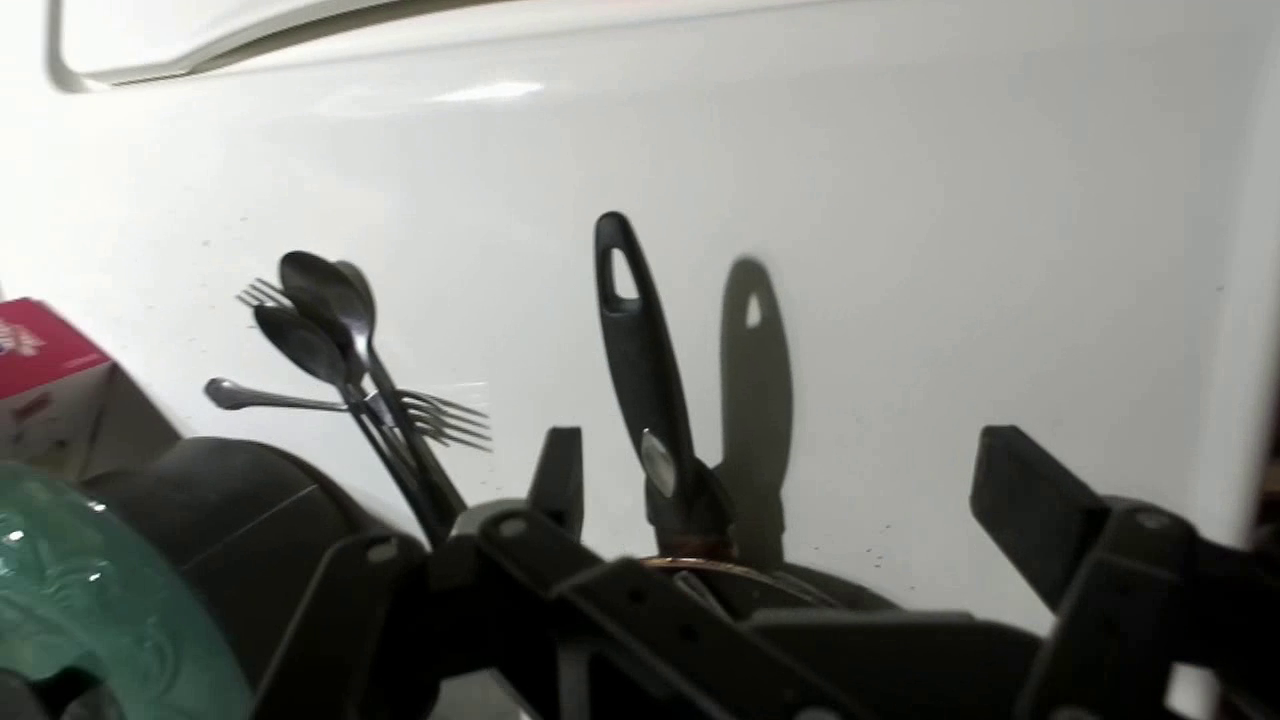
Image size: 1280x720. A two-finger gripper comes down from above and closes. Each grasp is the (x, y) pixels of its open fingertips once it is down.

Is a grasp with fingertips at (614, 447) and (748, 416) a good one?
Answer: Yes

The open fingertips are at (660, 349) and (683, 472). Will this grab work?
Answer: No

